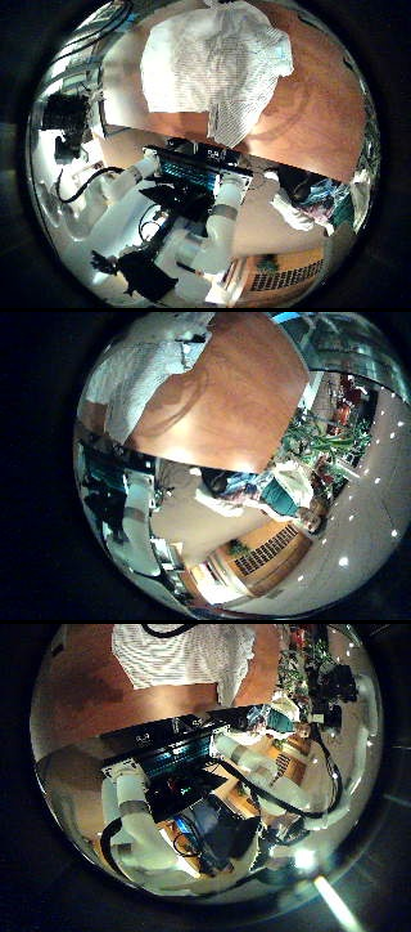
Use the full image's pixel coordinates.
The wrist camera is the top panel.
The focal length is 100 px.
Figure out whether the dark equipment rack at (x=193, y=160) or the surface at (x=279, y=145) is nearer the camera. the surface at (x=279, y=145)
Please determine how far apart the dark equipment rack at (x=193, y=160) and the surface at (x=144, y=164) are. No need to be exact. ~27 centimetres
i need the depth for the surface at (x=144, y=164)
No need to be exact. ~46 centimetres
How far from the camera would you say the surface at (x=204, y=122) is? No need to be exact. ~27 centimetres
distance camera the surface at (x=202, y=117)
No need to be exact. ~27 centimetres
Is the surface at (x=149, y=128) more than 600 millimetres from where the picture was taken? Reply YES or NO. NO
